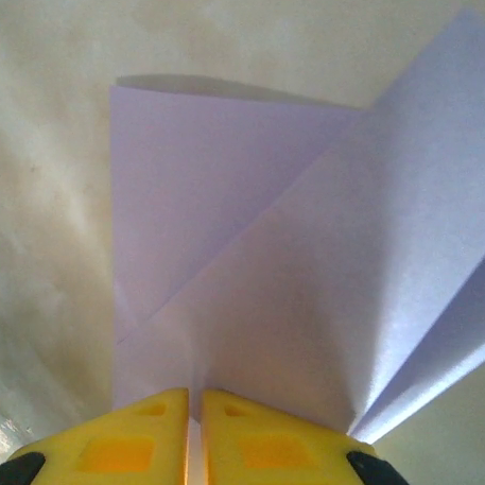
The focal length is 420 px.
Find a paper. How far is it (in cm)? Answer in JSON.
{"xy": [304, 318], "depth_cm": 7.2}
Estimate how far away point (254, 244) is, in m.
0.074
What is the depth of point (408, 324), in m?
0.062
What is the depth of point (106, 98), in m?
0.086
